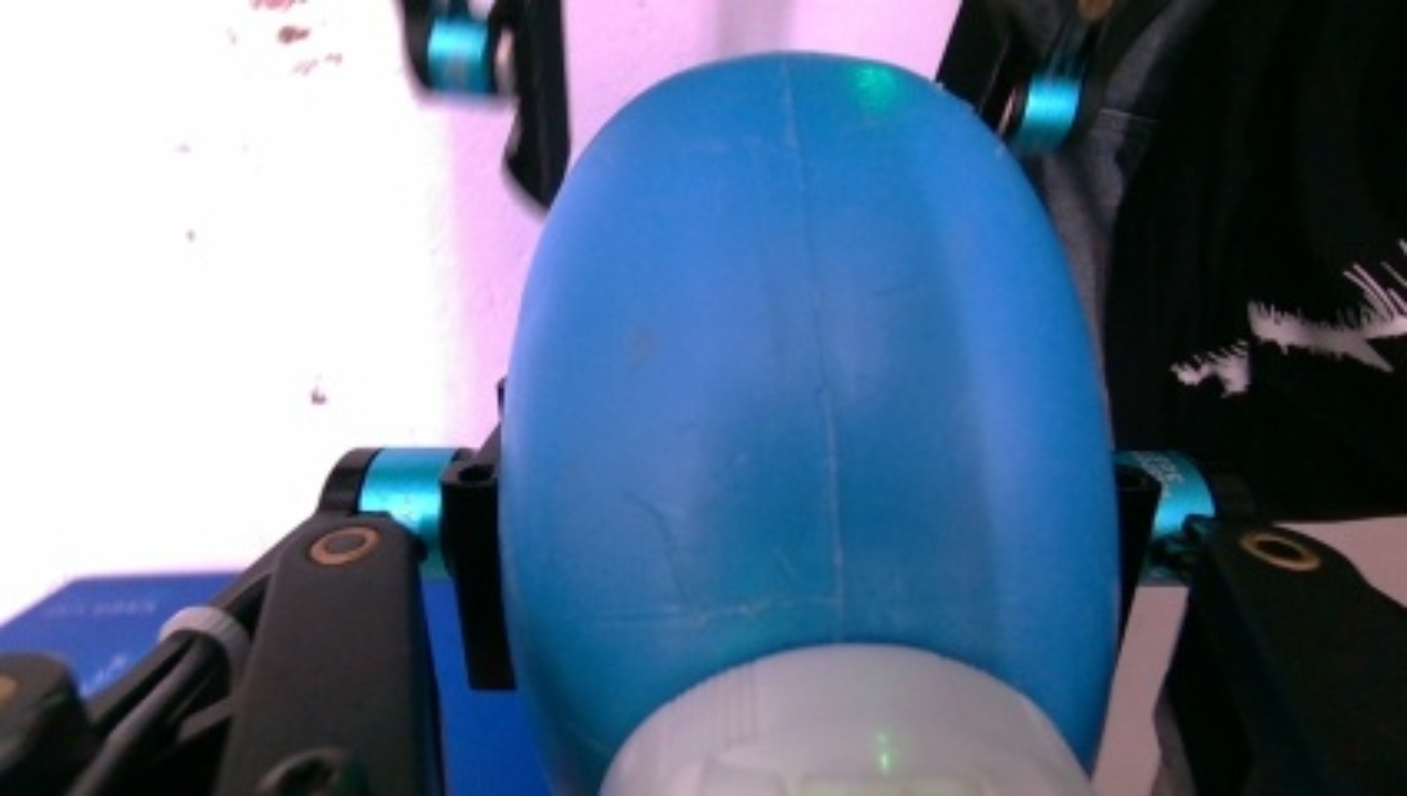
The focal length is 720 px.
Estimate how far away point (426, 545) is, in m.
0.087
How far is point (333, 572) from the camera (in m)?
0.071
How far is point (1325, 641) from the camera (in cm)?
6.4
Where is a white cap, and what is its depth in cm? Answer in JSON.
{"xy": [837, 721], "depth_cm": 5.5}
